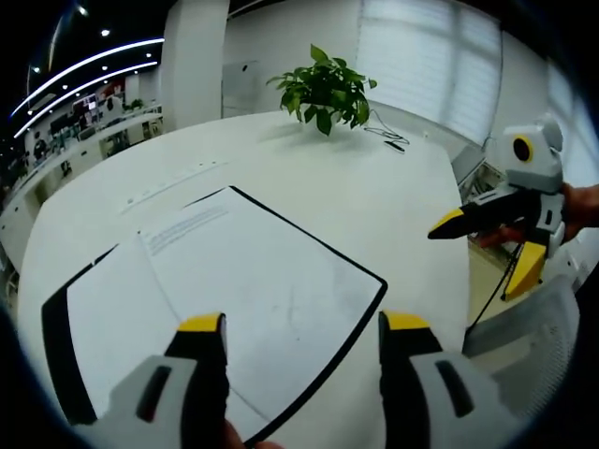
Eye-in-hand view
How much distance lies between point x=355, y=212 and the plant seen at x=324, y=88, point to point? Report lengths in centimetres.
53.1

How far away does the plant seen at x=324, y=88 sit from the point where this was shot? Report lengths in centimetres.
58.5

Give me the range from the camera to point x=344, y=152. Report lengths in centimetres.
59.9

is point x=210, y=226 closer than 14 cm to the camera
no

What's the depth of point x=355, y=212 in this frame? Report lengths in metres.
0.337

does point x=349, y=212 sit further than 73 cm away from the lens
no

